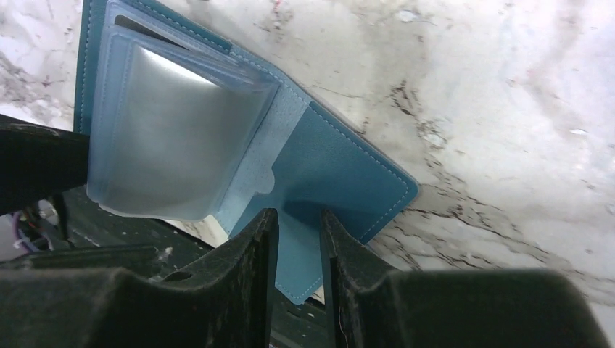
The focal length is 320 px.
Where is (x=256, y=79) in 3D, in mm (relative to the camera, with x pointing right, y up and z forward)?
(-22, 40, 130)

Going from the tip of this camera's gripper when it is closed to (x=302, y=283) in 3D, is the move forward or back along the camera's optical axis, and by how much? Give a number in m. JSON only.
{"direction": "forward", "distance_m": 0.027}

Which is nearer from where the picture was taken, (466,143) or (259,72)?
(466,143)

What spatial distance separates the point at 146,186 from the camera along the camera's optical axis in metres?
0.148

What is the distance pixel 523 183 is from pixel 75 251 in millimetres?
157

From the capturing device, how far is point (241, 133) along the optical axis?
14.5 cm

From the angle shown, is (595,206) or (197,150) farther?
(197,150)

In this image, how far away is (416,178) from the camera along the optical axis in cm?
12.8

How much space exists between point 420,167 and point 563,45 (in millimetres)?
57

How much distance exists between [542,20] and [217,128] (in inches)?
4.73

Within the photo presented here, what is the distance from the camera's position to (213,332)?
0.187 ft

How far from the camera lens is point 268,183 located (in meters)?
0.162

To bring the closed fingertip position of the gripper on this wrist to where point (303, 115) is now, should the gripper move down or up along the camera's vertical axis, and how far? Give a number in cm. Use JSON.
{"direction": "up", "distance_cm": 4.5}

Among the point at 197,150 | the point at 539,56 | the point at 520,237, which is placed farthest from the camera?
the point at 197,150

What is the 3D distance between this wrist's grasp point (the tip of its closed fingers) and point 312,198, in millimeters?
11

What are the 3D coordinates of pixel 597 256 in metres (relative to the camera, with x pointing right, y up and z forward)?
(0.100, -0.028, 0.108)

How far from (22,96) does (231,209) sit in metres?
0.221

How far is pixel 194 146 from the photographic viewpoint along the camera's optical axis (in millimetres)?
140

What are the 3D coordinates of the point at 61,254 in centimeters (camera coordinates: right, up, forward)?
(-8.1, -2.6, 10.2)

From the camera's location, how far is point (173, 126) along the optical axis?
0.131 metres

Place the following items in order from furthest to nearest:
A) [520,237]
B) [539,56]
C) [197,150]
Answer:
1. [197,150]
2. [520,237]
3. [539,56]

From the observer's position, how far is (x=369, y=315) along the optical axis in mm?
44

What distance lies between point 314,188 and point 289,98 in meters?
0.042

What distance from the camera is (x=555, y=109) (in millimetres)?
98

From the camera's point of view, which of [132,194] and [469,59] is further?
[132,194]

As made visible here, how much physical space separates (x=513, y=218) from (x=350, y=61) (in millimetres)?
85

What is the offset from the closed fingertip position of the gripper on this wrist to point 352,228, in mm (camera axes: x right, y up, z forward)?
(25, -5, -3)
